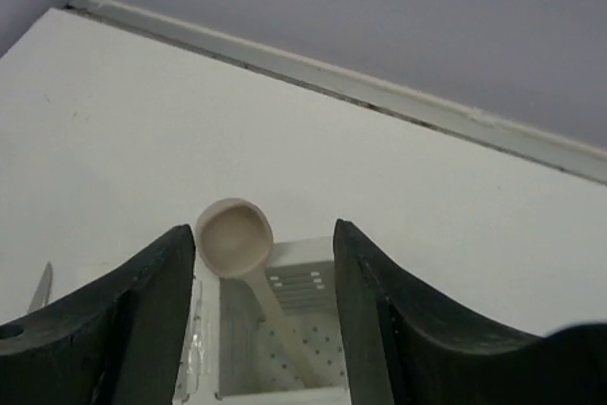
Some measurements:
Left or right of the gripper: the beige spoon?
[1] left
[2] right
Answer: 1
